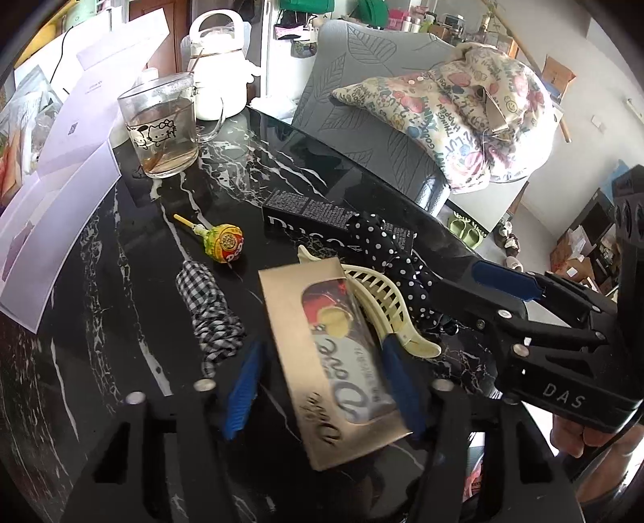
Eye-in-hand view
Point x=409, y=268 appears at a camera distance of 0.147 meters.
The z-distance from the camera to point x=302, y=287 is 0.106 meters.
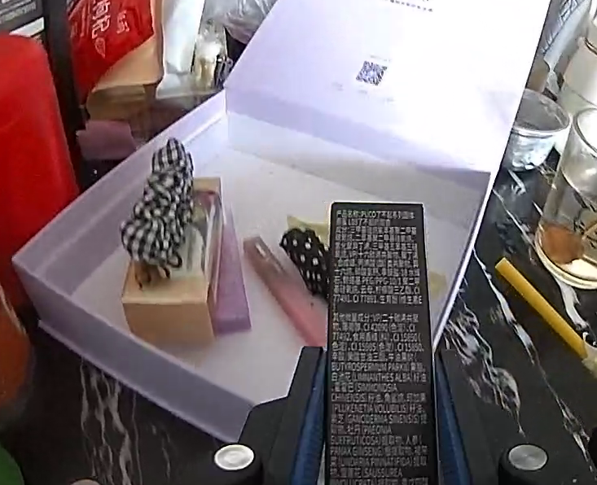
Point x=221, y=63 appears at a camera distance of 0.412 meters.
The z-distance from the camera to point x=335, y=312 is 0.120 meters.
